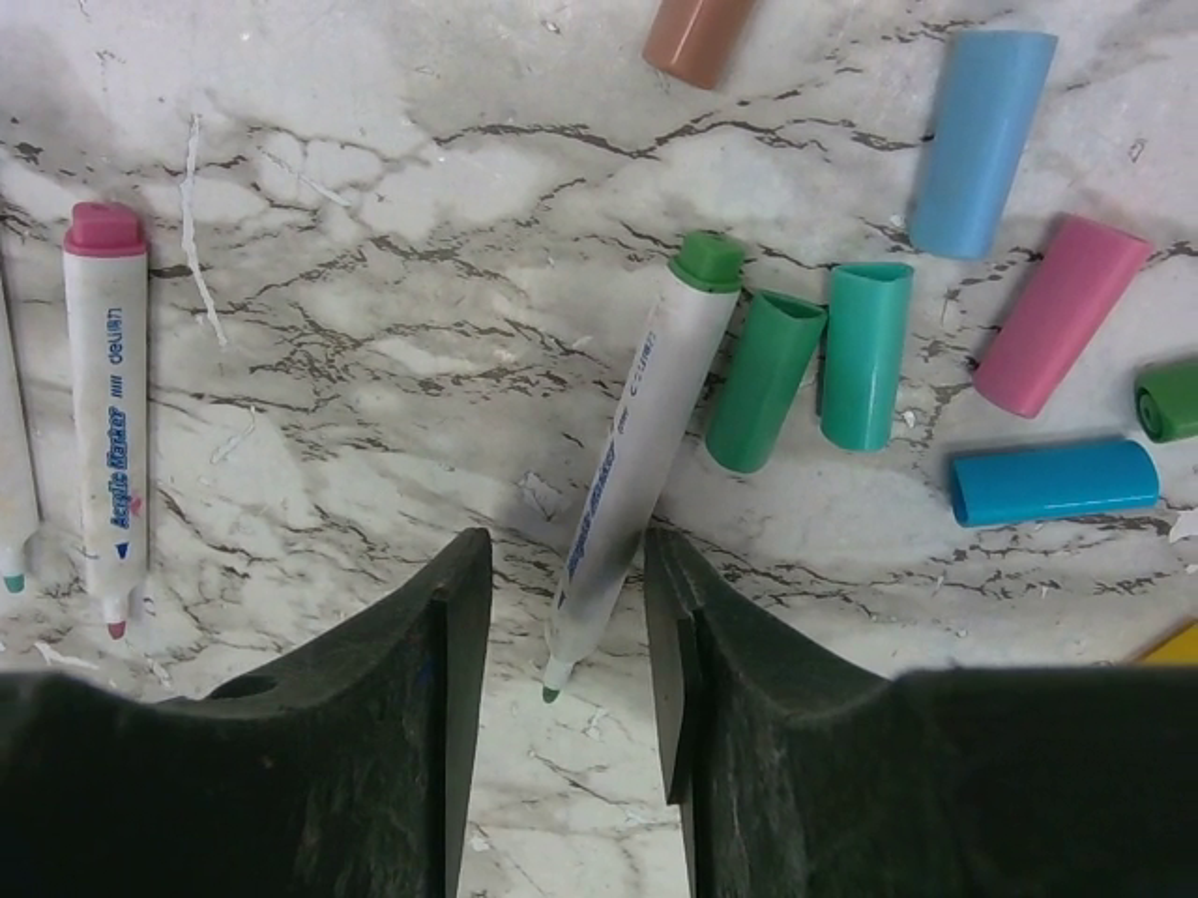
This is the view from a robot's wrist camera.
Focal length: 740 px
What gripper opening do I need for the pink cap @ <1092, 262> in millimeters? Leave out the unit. 12
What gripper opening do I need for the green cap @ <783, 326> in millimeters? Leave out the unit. 11
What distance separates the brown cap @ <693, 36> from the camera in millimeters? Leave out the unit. 104
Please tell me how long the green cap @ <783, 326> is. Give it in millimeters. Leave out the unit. 32
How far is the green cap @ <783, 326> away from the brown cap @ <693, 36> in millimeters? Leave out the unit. 45
